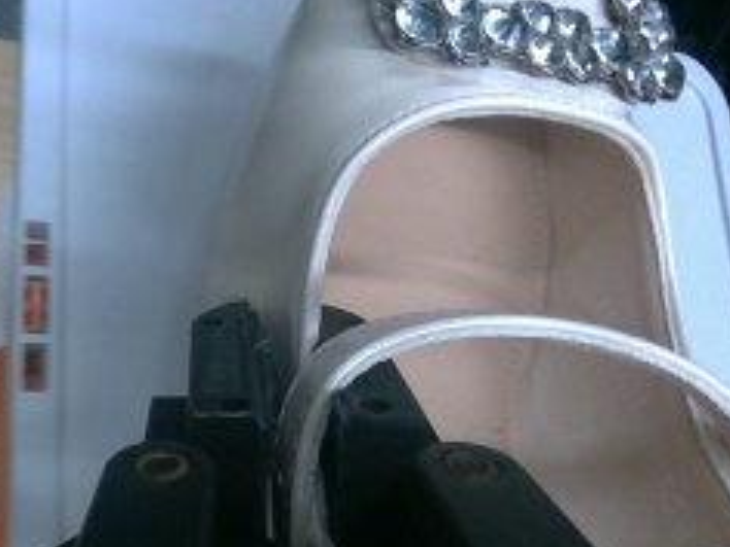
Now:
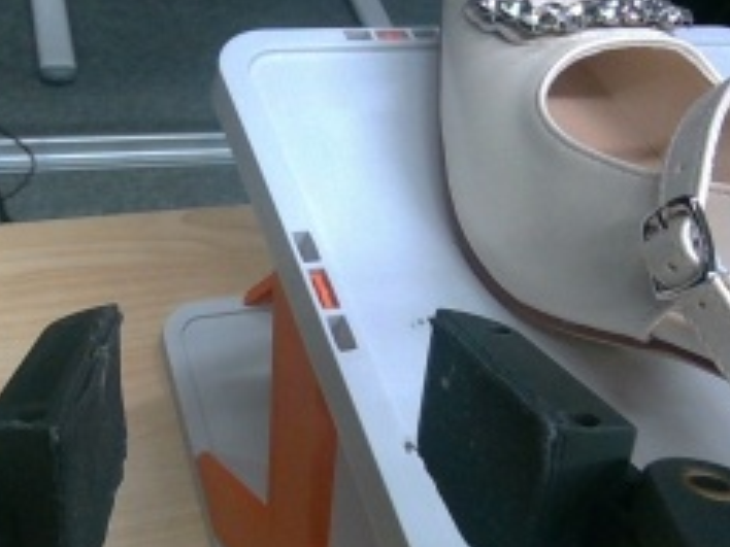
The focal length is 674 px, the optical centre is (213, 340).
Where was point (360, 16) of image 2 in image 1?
out of view
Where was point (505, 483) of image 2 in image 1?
on the gripper
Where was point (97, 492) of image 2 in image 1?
on the gripper
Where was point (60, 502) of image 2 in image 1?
on the gripper
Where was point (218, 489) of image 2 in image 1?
out of view
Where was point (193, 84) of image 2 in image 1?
out of view
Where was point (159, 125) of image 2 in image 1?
out of view
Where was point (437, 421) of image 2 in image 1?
on the gripper
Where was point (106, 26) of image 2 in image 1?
out of view
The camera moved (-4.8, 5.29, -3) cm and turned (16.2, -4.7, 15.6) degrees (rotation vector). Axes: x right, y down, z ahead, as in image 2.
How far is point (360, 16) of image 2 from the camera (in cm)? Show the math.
Match in image 1: out of view, so can't triangulate
Depth by eye ≈ 159.6 cm
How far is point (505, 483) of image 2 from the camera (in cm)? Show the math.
Match in image 1: it moves with the camera, so can't triangulate
Depth by eye ≈ 8.0 cm
